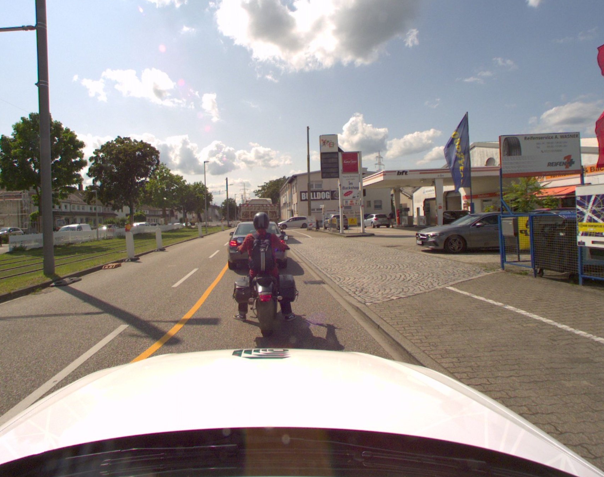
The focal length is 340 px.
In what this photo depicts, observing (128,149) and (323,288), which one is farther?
(128,149)

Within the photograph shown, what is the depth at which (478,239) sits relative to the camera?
1283cm

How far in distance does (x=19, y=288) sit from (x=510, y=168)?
1218 centimetres

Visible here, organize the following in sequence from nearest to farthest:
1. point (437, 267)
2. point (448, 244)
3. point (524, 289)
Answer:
point (524, 289) → point (437, 267) → point (448, 244)

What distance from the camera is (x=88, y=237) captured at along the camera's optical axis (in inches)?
1100

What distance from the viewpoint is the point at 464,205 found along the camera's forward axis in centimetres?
4021

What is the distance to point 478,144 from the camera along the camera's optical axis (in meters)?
36.9

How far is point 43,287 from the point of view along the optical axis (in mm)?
8179

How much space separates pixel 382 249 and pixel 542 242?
23.3 feet

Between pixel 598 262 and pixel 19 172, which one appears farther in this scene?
pixel 19 172

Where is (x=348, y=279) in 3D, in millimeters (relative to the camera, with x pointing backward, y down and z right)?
(-8482, 952, 1036)

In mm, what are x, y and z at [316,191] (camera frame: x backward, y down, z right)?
(-50107, -6787, 1740)

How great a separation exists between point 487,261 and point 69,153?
84.3ft

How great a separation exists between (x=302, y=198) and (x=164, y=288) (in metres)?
43.0

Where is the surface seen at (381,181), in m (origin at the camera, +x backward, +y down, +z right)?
(-31.50, -5.02, 6.75)

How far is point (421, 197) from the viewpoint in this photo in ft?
164

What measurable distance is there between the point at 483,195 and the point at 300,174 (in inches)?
892

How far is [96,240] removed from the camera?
28425 mm

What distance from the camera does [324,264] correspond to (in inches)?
436

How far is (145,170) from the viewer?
40.0m

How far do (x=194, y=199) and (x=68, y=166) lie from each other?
48.9 metres

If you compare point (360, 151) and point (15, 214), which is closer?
point (360, 151)

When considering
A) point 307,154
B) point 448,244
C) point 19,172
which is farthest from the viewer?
point 307,154
